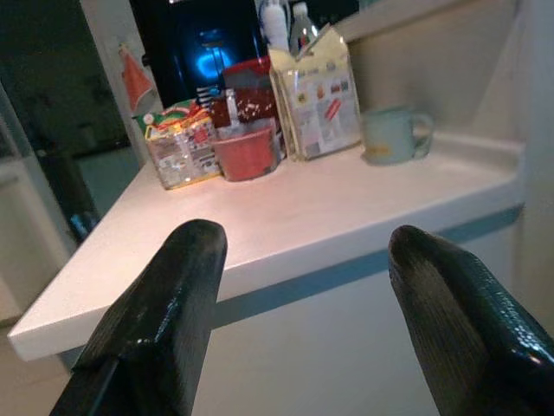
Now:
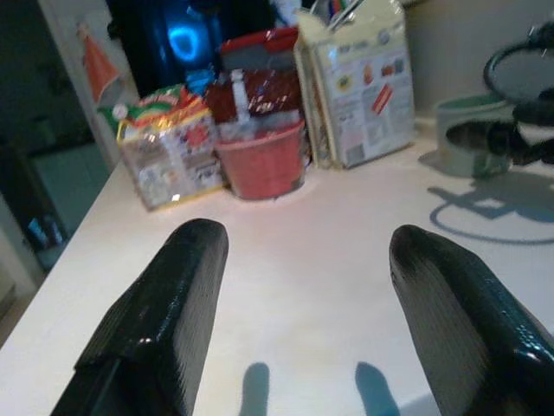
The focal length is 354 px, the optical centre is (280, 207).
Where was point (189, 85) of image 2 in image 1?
[199, 99]
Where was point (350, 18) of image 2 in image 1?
[312, 51]
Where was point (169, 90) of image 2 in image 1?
[183, 103]
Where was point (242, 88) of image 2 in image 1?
[234, 102]
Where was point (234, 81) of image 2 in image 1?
[228, 97]
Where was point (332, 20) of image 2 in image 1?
[300, 52]
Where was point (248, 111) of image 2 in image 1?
[237, 118]
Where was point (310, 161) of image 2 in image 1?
[285, 155]
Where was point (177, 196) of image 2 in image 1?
[186, 179]
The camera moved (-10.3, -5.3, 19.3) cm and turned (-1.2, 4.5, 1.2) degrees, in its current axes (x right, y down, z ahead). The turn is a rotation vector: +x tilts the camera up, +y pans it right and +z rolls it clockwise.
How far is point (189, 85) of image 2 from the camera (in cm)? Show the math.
Same point in image 1: (199, 99)
Lens distortion: small
With the camera's turn undone = (199, 99) rotated by (1.2, -4.5, -1.2) degrees = (166, 90)
Disparity in x = 166 − 189 = -23 px
Pixels from centre = 166 − 280 = -114 px
Depth = (focal length × move right − pixels from centre × move ahead) ÷ disparity = (354 × (-10.3) − (-114) × 19.3) ÷ (-23) = (-3646.2 − (-2200.2)) ÷ (-23) = -1446 ÷ (-23) = 62.9 cm
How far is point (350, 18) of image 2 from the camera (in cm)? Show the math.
Same point in image 1: (312, 51)
Lens distortion: small
With the camera's turn undone = (312, 51) rotated by (1.2, -4.5, -1.2) degrees = (281, 42)
Disparity in x = 281 − 350 = -69 px
Pixels from centre = 281 − 280 = 1 px
Depth = (focal length × move right − pixels from centre × move ahead) ÷ disparity = (354 × (-10.3) − 1 × 19.3) ÷ (-69) = (-3646.2 − 19.3) ÷ (-69) = -3665.5 ÷ (-69) = 53.1 cm
